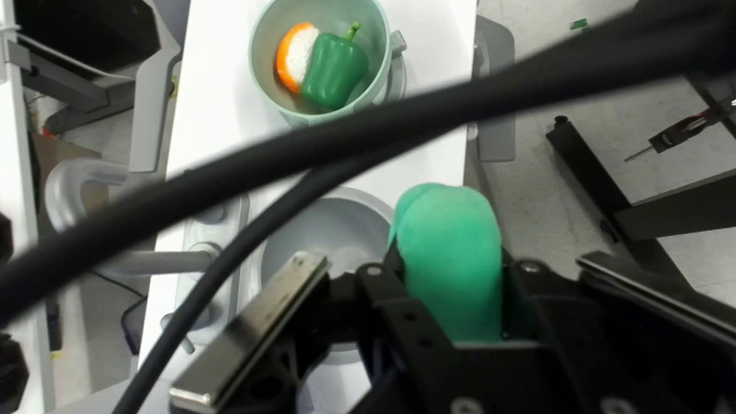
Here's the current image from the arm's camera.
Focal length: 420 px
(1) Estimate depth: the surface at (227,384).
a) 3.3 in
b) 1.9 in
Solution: a
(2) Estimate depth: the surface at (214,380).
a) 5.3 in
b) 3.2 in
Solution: b
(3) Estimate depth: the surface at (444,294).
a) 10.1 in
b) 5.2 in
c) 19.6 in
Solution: b
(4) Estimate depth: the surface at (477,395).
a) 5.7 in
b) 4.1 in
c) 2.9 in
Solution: c
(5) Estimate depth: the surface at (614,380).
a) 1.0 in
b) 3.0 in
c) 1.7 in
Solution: b
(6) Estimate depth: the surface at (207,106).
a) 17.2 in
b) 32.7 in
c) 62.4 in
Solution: a
